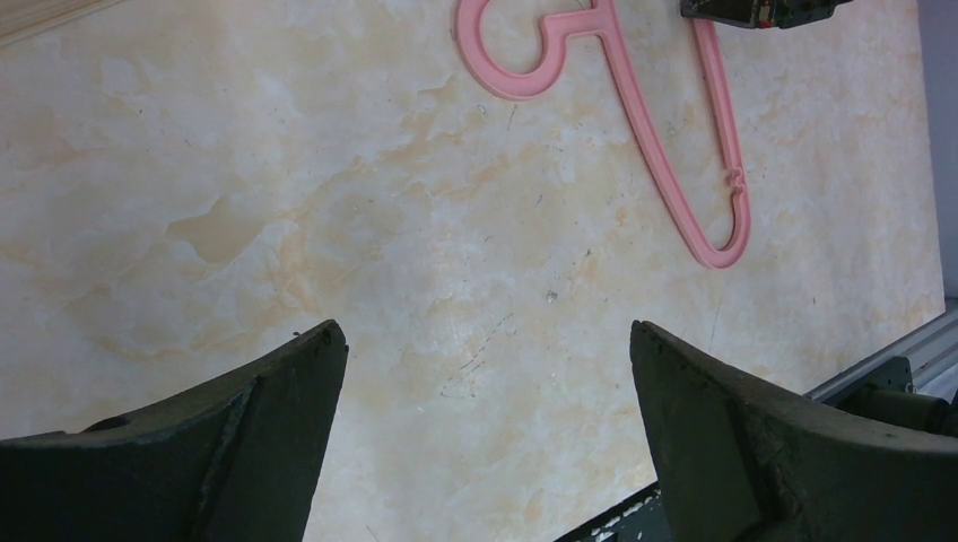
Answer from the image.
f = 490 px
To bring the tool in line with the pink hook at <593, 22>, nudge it right.
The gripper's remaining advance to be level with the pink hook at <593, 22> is 27.6 cm.
